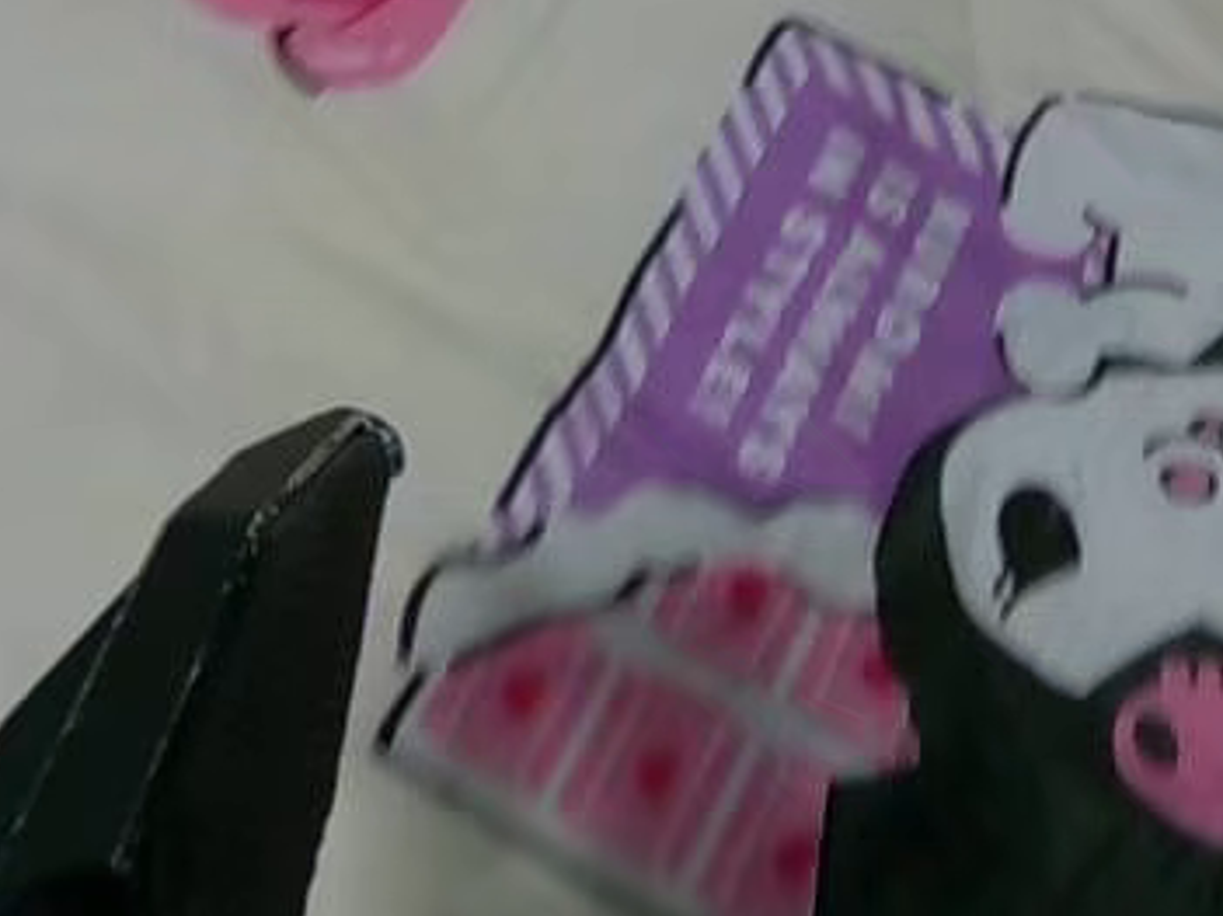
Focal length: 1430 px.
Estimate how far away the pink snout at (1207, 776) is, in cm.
26.6
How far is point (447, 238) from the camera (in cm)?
30.2
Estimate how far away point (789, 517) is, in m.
0.278
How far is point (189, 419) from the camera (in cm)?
28.2
